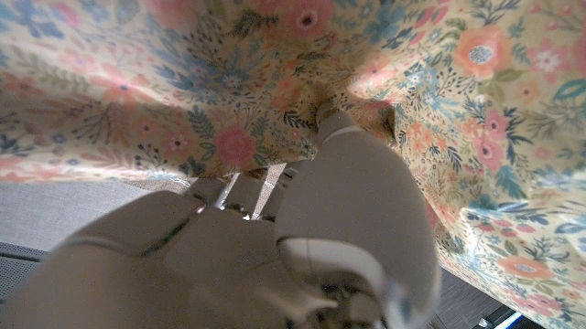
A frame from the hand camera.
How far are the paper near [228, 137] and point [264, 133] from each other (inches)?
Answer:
0.8 in
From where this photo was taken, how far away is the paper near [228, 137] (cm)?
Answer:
10.9 cm
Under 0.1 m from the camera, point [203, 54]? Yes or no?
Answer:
yes
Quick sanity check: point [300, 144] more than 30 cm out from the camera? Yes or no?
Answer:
no
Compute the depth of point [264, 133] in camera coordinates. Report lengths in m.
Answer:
0.115 m
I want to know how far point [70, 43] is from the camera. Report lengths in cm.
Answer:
6.9 cm
